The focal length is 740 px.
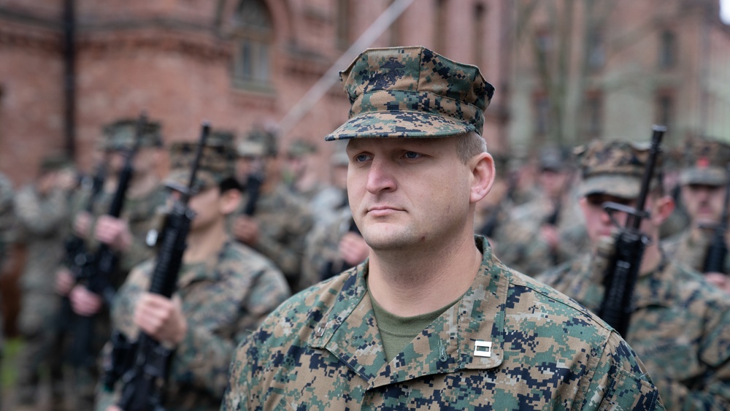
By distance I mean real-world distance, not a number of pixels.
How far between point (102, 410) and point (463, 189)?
2.61m

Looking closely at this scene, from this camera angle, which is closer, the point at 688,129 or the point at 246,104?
the point at 246,104

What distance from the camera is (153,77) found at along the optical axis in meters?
10.5

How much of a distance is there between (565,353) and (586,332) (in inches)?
3.4

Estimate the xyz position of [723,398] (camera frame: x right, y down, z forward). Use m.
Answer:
(1.44, 0.77, 2.96)

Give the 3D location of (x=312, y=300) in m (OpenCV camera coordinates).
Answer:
(-0.16, 0.29, 2.28)

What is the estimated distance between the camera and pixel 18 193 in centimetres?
816

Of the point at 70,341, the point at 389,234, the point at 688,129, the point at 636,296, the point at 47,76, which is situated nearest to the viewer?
the point at 389,234

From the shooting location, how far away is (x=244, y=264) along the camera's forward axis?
12.7ft

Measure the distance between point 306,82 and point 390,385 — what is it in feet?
40.4

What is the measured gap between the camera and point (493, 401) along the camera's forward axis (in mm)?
1856

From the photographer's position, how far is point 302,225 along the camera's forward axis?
7590 millimetres

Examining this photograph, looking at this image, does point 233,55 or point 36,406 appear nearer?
point 36,406

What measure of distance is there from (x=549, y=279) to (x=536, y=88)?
3525cm

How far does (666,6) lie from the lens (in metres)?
35.9

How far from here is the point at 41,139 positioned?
411 inches

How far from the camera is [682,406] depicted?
283cm

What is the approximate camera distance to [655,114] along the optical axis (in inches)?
1431

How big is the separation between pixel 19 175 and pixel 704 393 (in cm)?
943

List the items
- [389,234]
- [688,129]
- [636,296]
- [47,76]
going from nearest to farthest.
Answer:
[389,234]
[636,296]
[47,76]
[688,129]

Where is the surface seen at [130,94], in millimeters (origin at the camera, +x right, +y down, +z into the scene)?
(-3348, -1583, 10547)

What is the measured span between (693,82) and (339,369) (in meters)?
37.3

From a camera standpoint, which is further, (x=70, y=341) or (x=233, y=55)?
(x=233, y=55)
